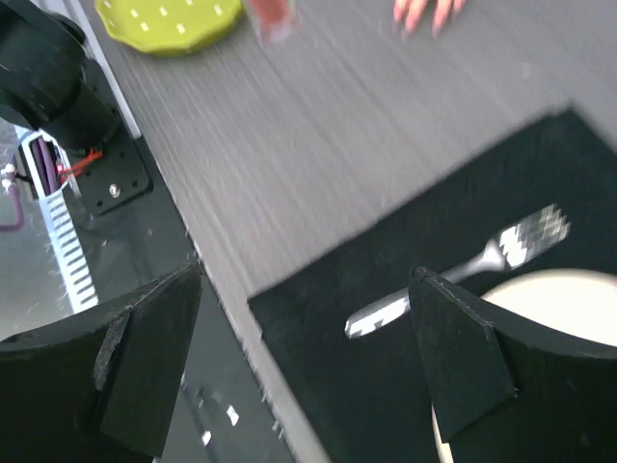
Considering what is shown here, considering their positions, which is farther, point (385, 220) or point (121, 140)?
point (121, 140)

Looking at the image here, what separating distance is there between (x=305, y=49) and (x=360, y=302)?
0.933 feet

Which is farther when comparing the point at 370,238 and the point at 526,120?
the point at 526,120

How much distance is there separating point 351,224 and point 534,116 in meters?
0.207

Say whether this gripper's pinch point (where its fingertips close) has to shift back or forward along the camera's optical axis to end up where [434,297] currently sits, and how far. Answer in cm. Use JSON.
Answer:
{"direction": "back", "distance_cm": 3.0}

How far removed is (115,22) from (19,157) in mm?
194

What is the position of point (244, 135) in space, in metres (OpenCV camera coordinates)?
(-0.068, -0.099, 0.392)

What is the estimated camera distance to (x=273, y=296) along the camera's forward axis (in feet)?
1.062

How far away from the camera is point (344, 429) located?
288 millimetres

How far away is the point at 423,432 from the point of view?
28.2 centimetres

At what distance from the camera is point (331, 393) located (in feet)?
0.974

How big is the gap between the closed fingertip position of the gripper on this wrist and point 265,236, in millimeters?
208

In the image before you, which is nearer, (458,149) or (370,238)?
(370,238)

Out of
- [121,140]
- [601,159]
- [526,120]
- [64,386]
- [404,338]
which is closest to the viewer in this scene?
[64,386]

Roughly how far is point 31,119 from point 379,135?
31.0 centimetres

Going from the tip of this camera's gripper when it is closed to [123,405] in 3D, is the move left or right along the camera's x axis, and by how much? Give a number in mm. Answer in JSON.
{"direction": "left", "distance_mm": 41}

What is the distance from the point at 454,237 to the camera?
326mm

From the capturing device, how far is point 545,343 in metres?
0.074

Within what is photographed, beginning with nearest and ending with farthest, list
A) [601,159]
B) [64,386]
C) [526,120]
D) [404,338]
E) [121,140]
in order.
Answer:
[64,386] < [404,338] < [601,159] < [526,120] < [121,140]

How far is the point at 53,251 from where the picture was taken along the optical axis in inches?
14.77

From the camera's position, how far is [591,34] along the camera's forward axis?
38.2 cm

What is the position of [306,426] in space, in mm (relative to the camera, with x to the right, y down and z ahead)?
(-3, 156, 298)

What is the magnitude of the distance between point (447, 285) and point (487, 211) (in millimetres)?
239

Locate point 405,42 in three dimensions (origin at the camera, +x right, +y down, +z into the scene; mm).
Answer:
(103, -203, 406)

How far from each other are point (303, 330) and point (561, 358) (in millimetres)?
264

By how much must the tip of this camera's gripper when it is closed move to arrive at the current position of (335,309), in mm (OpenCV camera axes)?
(24, 48, 169)

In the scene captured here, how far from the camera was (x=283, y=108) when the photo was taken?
39.7 centimetres
